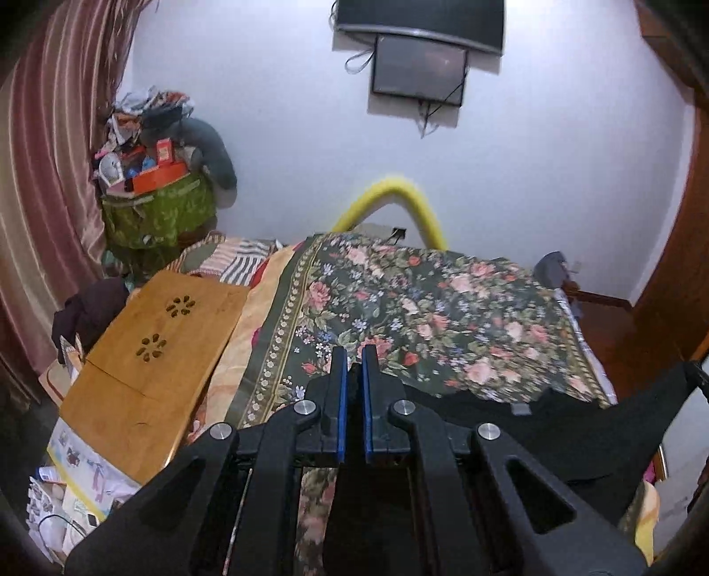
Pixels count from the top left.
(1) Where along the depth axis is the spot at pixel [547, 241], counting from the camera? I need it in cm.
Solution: 129.3
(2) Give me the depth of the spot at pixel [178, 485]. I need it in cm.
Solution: 4.4
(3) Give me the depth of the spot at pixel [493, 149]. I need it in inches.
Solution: 41.8
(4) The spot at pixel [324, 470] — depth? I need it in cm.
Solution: 31.2
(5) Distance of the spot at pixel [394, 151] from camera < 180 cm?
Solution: Yes.
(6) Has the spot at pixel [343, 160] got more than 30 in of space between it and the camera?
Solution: Yes.
